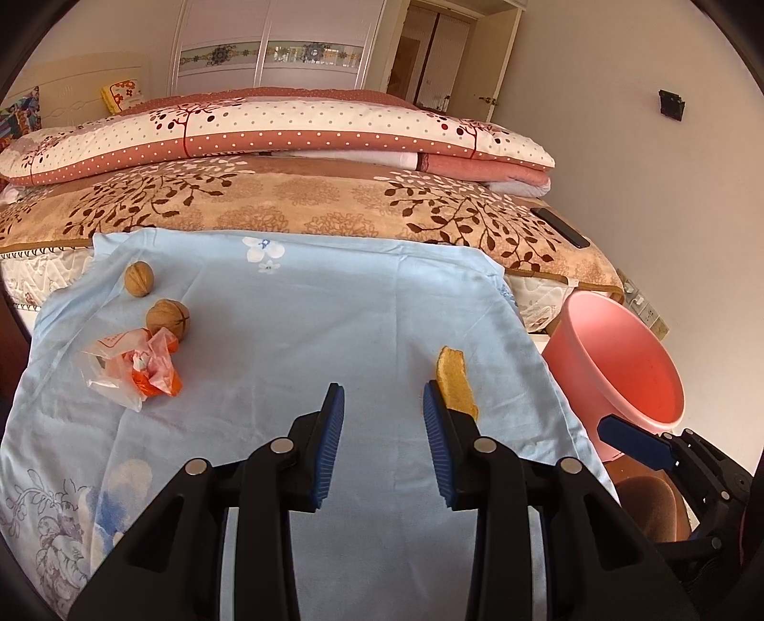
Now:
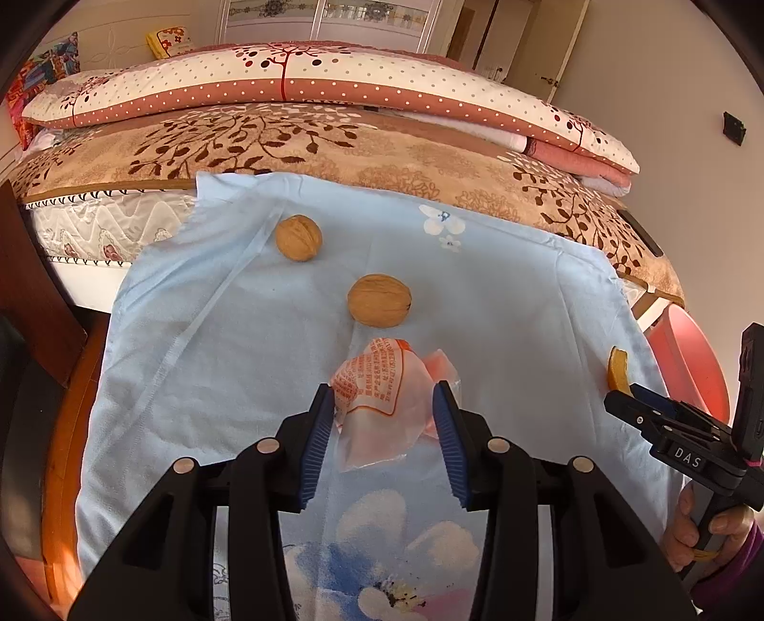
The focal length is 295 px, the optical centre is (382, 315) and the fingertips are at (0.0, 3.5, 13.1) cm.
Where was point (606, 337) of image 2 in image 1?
[456, 338]
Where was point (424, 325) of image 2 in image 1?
[214, 335]
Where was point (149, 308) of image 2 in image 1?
[49, 333]
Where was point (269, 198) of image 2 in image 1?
[132, 250]
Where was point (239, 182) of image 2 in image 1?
[119, 239]
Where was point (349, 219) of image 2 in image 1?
[185, 259]
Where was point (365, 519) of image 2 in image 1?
[125, 478]
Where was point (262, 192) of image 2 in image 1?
[128, 246]
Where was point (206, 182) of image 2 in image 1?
[99, 241]
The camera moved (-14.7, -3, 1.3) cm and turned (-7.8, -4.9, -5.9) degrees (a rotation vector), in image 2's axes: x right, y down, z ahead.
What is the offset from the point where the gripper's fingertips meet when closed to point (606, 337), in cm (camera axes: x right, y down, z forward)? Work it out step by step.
Match in image 1: (456, 338)
Lens distortion: too large to triangulate
Depth by eye ≈ 24.5 cm
Right of the camera ≈ 23.7 cm
Down from the camera ≈ 2.4 cm
From the fingertips = (right, down, depth) - fingertips = (23.7, 2.4, 24.5) - (0.0, 3.5, 13.1) = (23.7, -1.1, 11.4) cm
Would closing now pinch that exact spot? no
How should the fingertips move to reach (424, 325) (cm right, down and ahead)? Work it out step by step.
Match in image 1: (214, 335)
Lens distortion: too large to triangulate
Depth by eye ≈ 19.9 cm
Right of the camera = (x - centre x) · depth / focal length = (424 - 382) · 19.9 / 295 = 2.8 cm
Down from the camera = (y - centre y) · depth / focal length = (325 - 315) · 19.9 / 295 = 0.7 cm
From the fingertips = (right, down, depth) - fingertips = (2.8, 0.7, 19.9) - (0.0, 3.5, 13.1) = (2.8, -2.8, 6.8) cm
Would closing now pinch that exact spot? no
